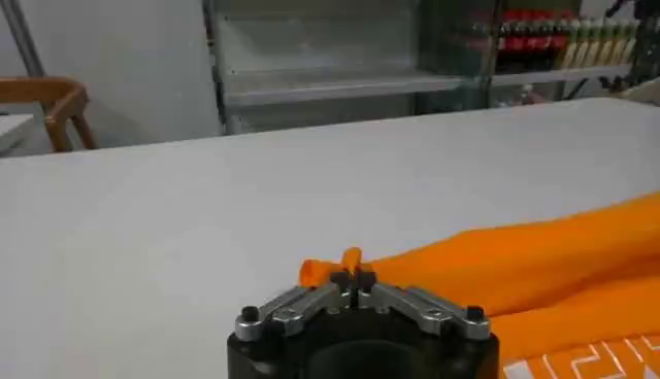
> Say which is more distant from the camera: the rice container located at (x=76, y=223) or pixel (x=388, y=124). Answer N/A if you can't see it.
N/A
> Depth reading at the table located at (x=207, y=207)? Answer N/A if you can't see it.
about 347 millimeters
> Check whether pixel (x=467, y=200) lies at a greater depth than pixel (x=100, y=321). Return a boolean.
true
